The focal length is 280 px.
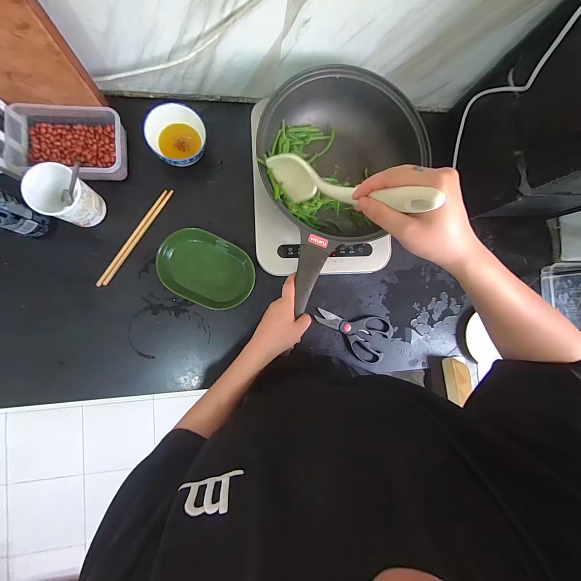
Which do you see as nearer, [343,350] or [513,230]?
[343,350]

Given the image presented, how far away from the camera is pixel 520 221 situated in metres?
0.70

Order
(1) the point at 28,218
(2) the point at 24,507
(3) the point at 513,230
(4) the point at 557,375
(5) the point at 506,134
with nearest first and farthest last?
(4) the point at 557,375
(1) the point at 28,218
(5) the point at 506,134
(3) the point at 513,230
(2) the point at 24,507

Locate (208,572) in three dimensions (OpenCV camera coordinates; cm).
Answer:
(-5.6, 19.3, 19.1)

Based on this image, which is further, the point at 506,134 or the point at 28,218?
the point at 506,134

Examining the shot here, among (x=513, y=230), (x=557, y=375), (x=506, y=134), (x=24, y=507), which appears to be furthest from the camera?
(x=24, y=507)

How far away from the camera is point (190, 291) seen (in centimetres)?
57.6

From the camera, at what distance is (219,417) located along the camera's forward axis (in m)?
0.38

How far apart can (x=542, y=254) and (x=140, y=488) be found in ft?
3.02

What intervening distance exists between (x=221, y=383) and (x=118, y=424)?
1.11 meters

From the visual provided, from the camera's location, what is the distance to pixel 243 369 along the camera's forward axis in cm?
40.8

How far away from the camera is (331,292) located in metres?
0.63

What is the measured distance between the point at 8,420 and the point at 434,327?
1.64 metres

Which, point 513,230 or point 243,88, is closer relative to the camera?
point 243,88

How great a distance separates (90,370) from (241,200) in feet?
1.50

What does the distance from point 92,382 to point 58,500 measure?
1335 millimetres

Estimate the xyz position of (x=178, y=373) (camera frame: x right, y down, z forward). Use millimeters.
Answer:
(-232, 171, 576)

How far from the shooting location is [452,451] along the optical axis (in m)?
0.25

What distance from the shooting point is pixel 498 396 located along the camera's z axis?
27.5cm

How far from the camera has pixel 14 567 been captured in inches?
43.47

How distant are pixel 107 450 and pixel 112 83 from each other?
131.6 centimetres

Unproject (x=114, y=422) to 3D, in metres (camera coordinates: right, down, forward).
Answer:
(-0.755, 0.568, 1.199)

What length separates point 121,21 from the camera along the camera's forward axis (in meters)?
0.44
